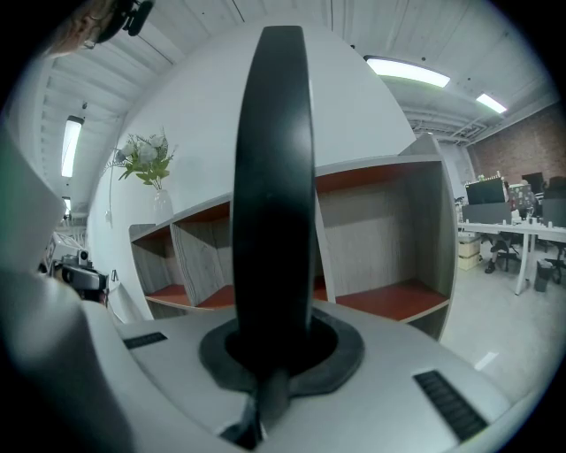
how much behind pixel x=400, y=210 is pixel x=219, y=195 10.0 cm
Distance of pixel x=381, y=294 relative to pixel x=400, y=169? 27.7 cm
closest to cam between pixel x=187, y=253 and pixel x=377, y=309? pixel x=377, y=309
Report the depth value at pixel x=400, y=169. 18.5 cm
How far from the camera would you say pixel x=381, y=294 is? 26.0 cm
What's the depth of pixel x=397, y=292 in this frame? 24.3 cm
